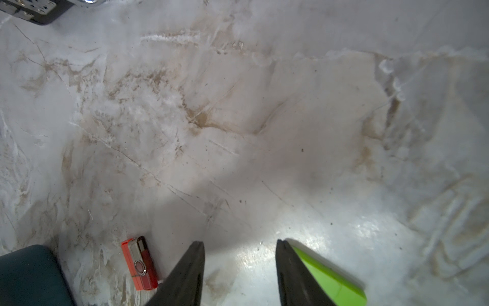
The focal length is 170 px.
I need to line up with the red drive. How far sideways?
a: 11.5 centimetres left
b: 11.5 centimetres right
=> a
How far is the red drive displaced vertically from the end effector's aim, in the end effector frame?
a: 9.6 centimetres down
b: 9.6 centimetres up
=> a
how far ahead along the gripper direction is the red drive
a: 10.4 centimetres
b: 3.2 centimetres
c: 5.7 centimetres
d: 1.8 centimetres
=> c
